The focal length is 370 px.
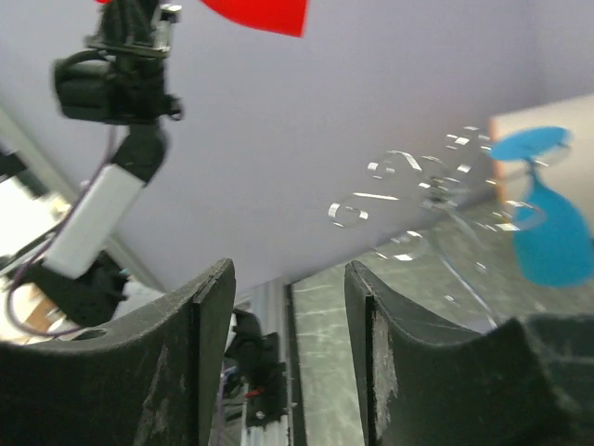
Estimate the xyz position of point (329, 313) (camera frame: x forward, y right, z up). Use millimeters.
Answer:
(795, 57, -203)

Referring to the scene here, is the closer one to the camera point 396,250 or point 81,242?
point 81,242

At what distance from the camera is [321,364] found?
0.694 m

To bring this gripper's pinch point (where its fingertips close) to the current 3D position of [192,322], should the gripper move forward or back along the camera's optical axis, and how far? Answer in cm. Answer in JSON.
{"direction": "back", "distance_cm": 5.9}

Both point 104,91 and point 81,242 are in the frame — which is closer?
point 104,91

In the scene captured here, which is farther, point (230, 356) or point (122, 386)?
point (230, 356)

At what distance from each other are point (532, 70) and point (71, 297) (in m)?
0.937

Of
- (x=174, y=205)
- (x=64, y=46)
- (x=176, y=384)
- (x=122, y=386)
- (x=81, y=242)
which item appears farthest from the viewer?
(x=174, y=205)

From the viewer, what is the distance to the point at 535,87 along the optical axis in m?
0.777

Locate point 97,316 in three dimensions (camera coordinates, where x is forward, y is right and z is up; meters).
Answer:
(0.497, -0.283, -0.132)

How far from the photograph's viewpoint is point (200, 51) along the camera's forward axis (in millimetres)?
688

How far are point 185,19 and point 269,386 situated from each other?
27.45 inches

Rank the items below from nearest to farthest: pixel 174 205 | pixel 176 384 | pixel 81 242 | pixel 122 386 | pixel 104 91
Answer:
pixel 122 386
pixel 176 384
pixel 104 91
pixel 81 242
pixel 174 205

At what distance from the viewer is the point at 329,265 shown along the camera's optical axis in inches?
37.87

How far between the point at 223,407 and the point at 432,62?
2.635 feet

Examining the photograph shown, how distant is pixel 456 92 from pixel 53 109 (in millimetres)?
823

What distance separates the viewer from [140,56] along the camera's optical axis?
1.332ft

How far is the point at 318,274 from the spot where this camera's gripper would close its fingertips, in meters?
0.781

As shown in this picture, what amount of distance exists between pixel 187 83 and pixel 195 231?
1.125 ft

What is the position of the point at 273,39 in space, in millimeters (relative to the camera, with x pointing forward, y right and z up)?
(687, -58, 342)

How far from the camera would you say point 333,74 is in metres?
0.730

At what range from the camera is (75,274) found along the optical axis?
48.4 cm

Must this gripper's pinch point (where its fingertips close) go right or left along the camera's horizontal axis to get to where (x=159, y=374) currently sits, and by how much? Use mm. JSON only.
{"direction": "left", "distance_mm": 24}

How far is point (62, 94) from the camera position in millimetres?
413

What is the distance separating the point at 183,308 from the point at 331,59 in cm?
71.5

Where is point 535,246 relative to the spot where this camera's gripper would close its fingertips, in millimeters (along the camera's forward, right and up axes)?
(262, 267, -13)

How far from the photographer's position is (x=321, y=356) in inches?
27.89
